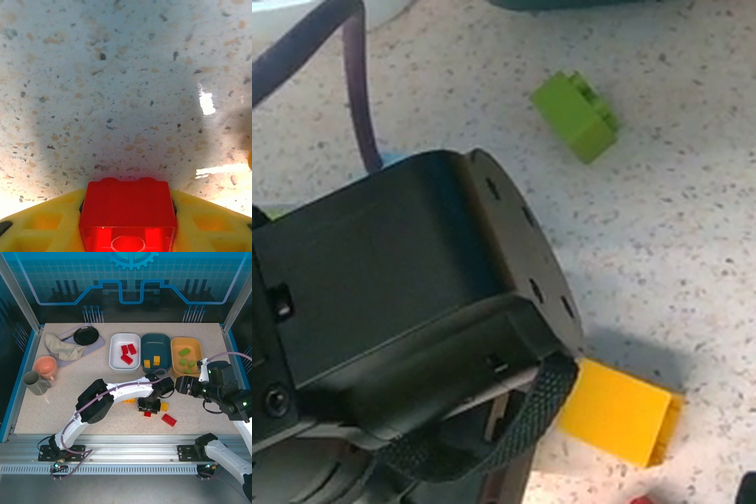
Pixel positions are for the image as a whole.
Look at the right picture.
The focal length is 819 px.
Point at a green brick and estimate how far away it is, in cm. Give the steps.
Location: (573, 115)
Opposite edges: (546, 80), (609, 149)
Span in pixels = √((609 - 546)² + (149 - 80)²) = 93 px
True span ≈ 4.3 cm
Distance = focal length · true span / span in pixels = 819 · 4.3 / 93 = 37.9 cm
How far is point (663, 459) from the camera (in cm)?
33.6
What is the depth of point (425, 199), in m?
0.17
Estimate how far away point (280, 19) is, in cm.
42.7
